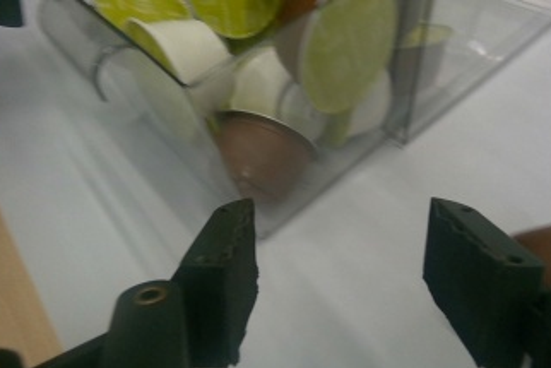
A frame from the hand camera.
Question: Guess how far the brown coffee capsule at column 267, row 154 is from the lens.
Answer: 6.5 inches

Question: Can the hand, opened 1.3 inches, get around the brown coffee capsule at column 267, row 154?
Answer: no

